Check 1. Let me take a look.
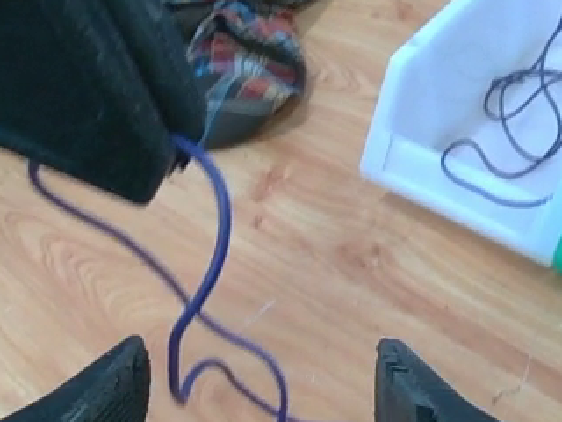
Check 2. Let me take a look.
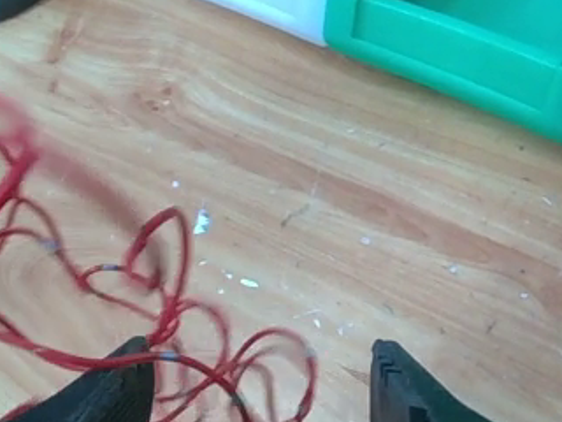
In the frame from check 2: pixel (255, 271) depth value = 33.3 centimeters
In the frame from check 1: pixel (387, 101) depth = 41.0 centimeters
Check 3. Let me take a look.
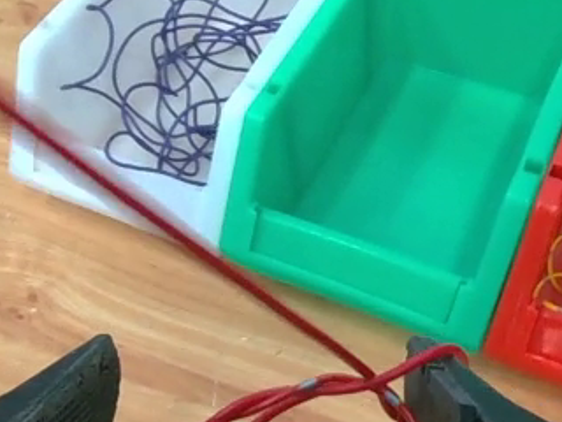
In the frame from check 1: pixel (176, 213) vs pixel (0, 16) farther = pixel (176, 213)
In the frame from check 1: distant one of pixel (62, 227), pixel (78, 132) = pixel (62, 227)
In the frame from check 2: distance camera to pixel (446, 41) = 29.7 centimeters
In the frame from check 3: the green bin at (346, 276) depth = 31.3 centimeters
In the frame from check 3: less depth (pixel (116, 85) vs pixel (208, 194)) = pixel (208, 194)
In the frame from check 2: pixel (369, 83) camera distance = 35.6 centimeters
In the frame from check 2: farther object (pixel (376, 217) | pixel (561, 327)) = pixel (376, 217)
